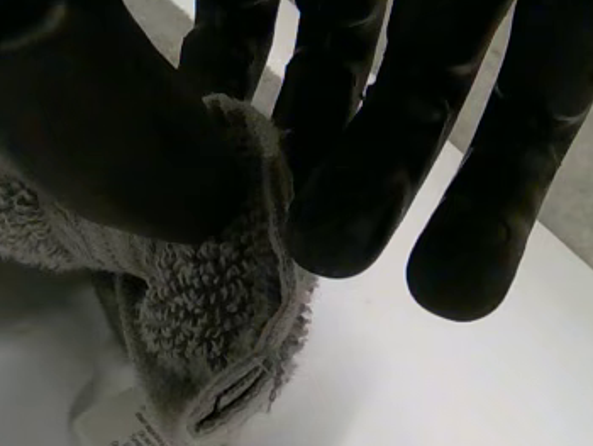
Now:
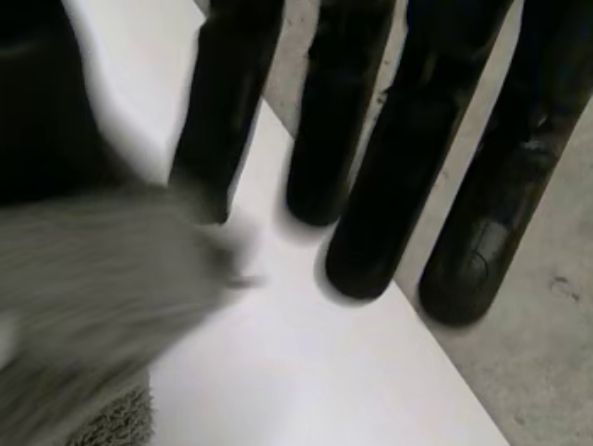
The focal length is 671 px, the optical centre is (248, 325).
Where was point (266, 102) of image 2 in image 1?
hidden
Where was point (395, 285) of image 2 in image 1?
hidden
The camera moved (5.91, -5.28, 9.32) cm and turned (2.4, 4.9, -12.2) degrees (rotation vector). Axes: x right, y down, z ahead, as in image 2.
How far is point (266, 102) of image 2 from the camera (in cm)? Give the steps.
Same point in image 1: hidden, so can't triangulate
Estimated depth ~ 58.6 cm
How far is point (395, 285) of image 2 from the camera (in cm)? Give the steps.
Same point in image 1: hidden, so can't triangulate
Estimated depth ~ 57.4 cm
